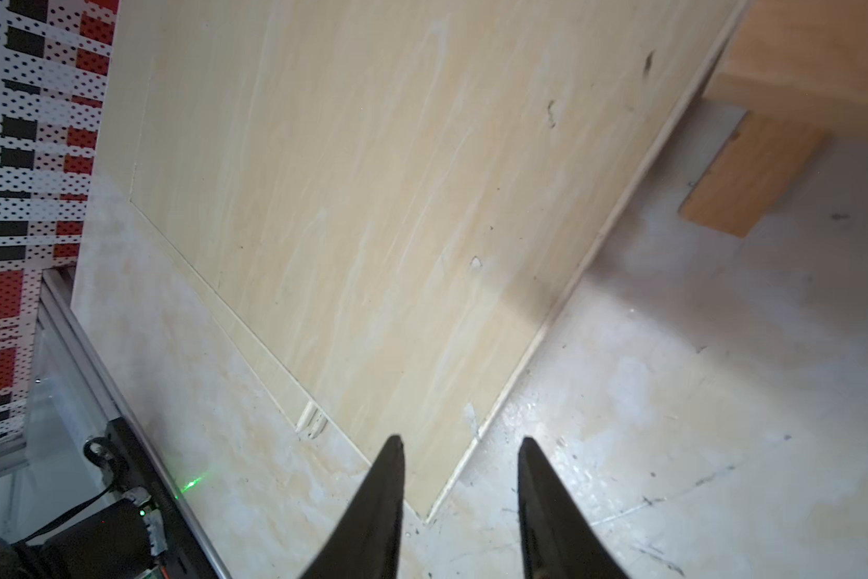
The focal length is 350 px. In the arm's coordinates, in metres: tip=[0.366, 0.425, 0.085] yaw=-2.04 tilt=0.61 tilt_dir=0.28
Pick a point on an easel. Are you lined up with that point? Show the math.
Easel: pixel (842, 62)
Where the gripper would land if lowered vertically: (510, 393)
Error right in the image ≈ 0.082 m
Error up in the image ≈ 0.092 m
Image right, in the arm's axes = (cos(yaw), sin(yaw)) = (cos(-2.04), sin(-2.04)) = (-0.452, -0.892)
Image up, in the arm's axes = (-sin(yaw), cos(yaw)) = (0.892, -0.452)
Move = error right × image right + error up × image up = 0.082 × (-0.452, -0.892) + 0.092 × (0.892, -0.452) = (0.045, -0.115) m
Target = tip + move = (0.366, 0.425) + (0.045, -0.115) = (0.411, 0.310) m
Length of the move = √(0.045² + (-0.115)²) = 0.123 m
Lined up (within 0.02 m)? 0.123 ≥ 0.02, so no
